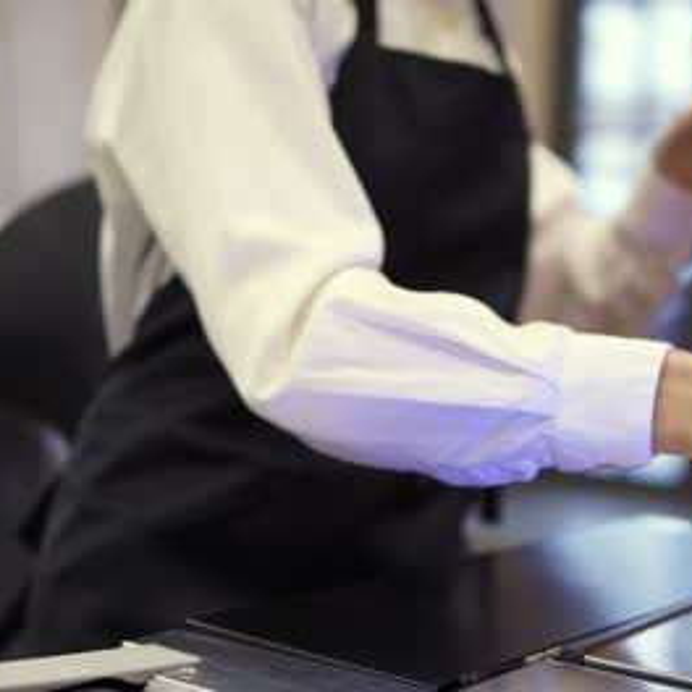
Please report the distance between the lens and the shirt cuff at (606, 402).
about 123 centimetres
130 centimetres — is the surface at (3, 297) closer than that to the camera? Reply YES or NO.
NO
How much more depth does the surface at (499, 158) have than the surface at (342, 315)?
about 35 centimetres
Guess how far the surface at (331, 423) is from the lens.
about 126 centimetres
